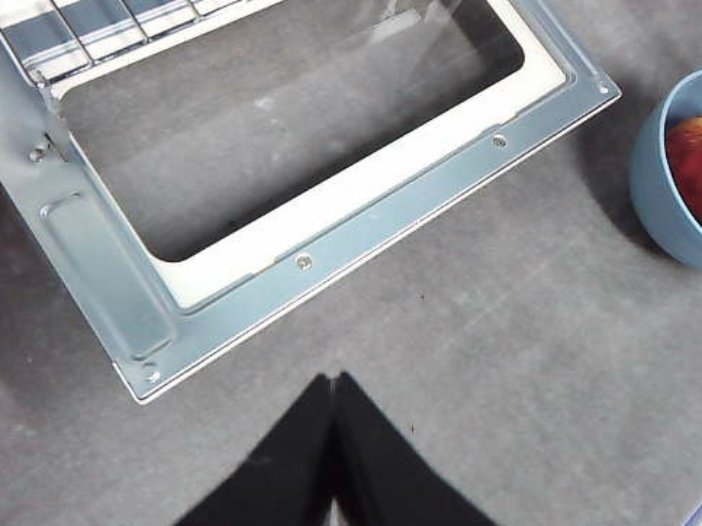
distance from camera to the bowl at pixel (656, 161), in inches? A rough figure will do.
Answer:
14 in
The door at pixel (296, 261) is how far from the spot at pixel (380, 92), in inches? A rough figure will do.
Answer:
5 in
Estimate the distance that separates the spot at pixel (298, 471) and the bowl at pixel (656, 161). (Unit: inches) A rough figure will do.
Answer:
12 in
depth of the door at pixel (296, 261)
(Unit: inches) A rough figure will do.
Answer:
11 in
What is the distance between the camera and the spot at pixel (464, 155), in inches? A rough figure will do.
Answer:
13 in
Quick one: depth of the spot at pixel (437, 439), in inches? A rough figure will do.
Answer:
13 in
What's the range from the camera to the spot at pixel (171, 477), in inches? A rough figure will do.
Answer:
11 in
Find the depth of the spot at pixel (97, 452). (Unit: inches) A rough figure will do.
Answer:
11 in
